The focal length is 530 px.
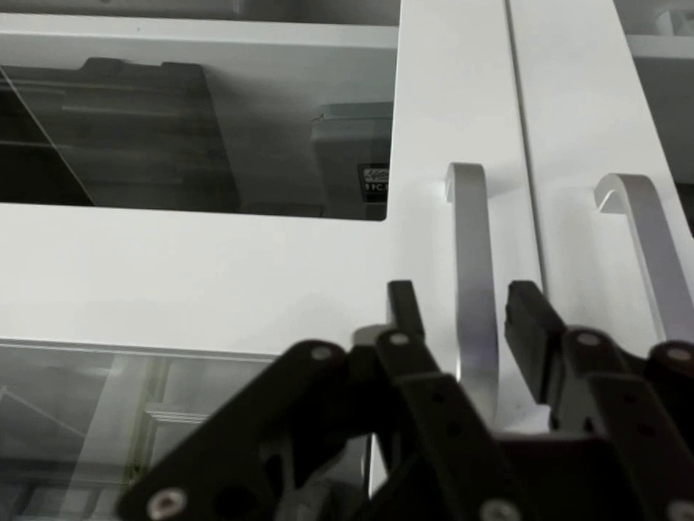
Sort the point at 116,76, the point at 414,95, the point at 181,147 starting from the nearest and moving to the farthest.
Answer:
the point at 414,95, the point at 116,76, the point at 181,147

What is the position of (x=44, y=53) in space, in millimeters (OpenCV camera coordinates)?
(-237, -162, 427)

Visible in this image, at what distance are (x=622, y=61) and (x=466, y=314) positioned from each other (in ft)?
0.673

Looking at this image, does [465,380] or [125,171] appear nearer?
[465,380]

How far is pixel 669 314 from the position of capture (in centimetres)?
17.4

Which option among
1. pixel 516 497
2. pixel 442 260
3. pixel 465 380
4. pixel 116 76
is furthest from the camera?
pixel 116 76

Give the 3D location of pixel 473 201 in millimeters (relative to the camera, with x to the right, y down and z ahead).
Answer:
(49, -23, 201)

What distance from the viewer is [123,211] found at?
0.247 meters

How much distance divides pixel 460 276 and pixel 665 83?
0.321 meters

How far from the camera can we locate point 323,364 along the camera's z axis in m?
0.114

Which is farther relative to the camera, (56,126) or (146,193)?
(146,193)

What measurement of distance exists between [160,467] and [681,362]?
0.353ft

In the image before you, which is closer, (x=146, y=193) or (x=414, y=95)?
(x=414, y=95)

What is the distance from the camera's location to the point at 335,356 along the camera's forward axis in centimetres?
11.7

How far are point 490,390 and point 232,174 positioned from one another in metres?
0.393

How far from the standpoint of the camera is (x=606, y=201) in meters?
0.224

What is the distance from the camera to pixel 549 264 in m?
0.217

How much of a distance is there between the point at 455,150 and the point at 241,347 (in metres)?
0.135

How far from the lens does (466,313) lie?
0.572ft

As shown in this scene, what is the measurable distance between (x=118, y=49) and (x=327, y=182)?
7.55 inches

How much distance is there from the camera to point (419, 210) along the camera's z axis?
232 millimetres

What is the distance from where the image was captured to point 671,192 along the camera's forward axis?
235mm

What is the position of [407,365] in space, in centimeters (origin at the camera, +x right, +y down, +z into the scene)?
(1.3, 2.3, 11.4)
